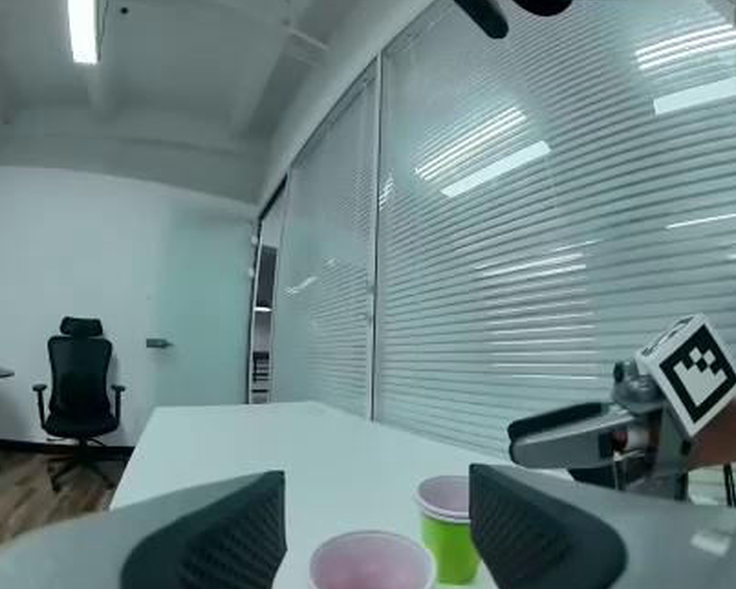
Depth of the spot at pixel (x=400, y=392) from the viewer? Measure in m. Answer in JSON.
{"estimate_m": 0.738}
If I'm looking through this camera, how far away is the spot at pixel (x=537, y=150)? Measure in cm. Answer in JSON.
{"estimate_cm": 54.0}
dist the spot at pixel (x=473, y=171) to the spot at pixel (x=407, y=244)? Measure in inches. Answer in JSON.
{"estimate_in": 10.9}
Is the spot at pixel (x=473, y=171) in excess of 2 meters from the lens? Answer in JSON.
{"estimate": false}
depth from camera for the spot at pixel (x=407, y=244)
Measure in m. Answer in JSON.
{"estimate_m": 0.829}
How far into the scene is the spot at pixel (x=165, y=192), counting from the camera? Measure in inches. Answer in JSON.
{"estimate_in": 93.0}
